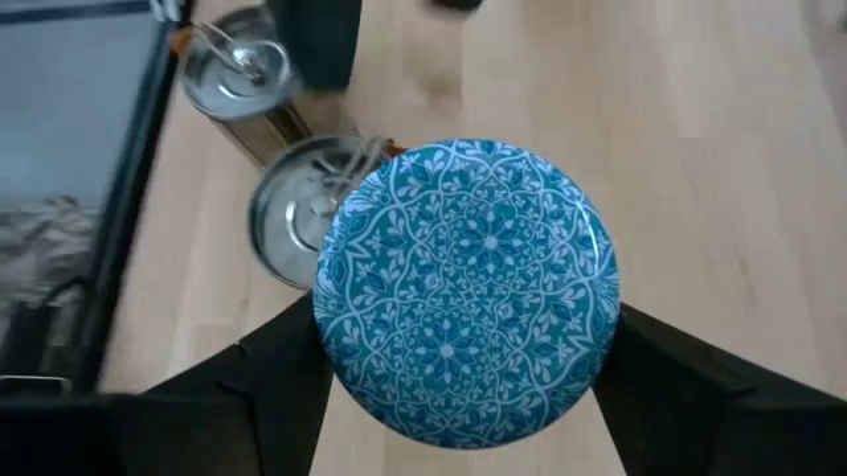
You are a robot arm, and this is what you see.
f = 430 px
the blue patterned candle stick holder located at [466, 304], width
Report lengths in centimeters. 5.7
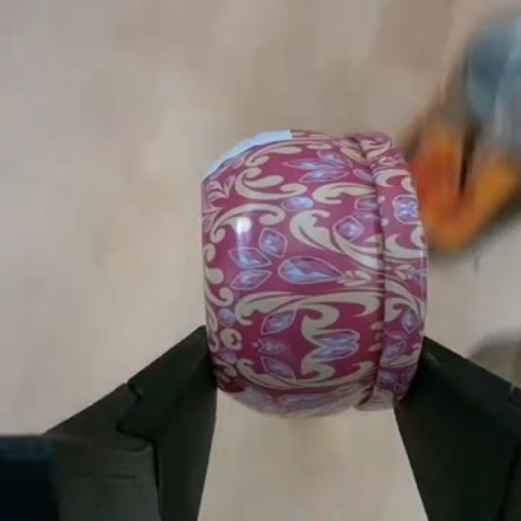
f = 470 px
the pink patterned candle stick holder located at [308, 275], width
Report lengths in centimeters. 3.9
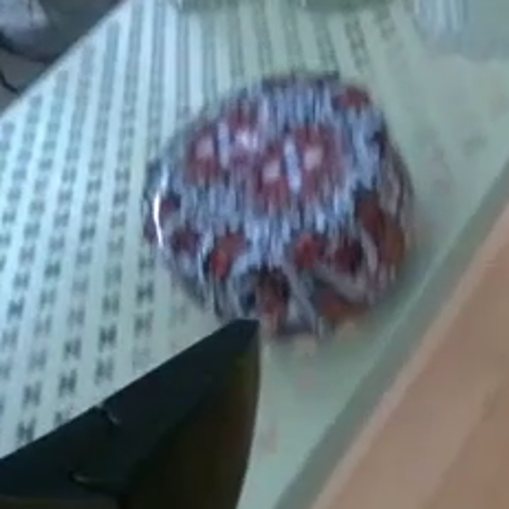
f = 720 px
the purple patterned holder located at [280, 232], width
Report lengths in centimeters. 5.7
